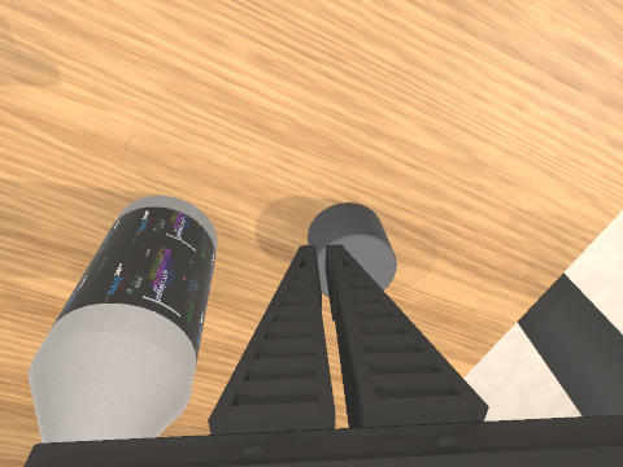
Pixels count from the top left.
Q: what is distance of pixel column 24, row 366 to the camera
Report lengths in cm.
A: 33.5 centimetres
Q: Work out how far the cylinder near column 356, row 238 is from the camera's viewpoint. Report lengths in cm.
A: 24.8 centimetres
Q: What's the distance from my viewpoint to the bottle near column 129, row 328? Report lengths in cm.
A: 17.3 centimetres
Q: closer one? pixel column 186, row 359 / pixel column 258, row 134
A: Pixel column 186, row 359
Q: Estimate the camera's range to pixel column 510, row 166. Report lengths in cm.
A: 27.8 centimetres
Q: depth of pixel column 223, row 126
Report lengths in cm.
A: 24.9 centimetres
